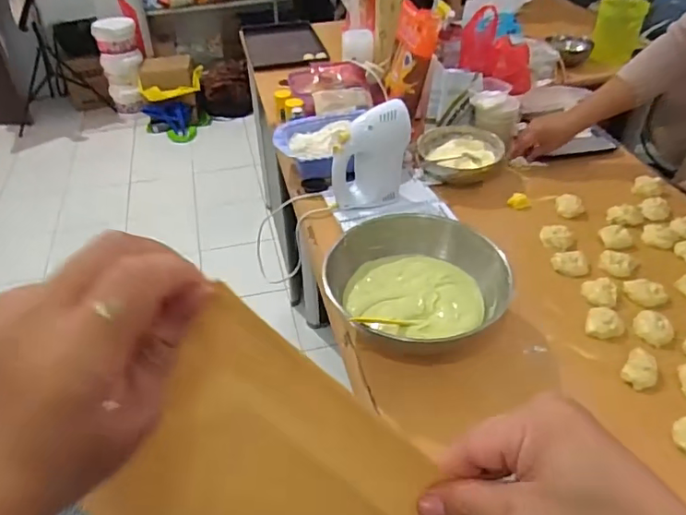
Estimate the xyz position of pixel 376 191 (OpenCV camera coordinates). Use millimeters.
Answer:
(63, -126, 1027)

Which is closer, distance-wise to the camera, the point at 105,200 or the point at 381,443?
the point at 381,443

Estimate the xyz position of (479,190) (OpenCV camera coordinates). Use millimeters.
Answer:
(275, -136, 1103)

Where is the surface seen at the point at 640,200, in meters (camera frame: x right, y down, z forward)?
(0.556, -0.106, 1.038)

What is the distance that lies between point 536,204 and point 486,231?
0.449 ft

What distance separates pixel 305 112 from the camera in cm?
127.7

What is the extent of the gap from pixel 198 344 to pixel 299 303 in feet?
5.376

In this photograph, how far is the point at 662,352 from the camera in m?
0.780

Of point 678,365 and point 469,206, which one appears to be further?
point 469,206

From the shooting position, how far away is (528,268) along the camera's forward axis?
0.917 m

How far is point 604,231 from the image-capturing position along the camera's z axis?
0.962 metres

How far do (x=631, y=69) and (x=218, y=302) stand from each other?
3.555 feet

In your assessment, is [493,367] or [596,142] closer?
[493,367]

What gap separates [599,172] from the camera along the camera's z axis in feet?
3.775

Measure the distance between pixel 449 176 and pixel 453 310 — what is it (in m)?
0.386

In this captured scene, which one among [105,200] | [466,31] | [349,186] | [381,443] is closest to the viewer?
[381,443]

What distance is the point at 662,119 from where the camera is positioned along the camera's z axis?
87.62 inches

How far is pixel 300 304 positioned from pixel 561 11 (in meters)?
1.358

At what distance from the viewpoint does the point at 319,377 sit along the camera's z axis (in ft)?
0.758

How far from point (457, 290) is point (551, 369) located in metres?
0.169

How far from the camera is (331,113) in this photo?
1.237 m

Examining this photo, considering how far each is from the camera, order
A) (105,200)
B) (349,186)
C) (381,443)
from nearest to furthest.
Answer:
(381,443) → (349,186) → (105,200)

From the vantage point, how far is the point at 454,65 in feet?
4.505
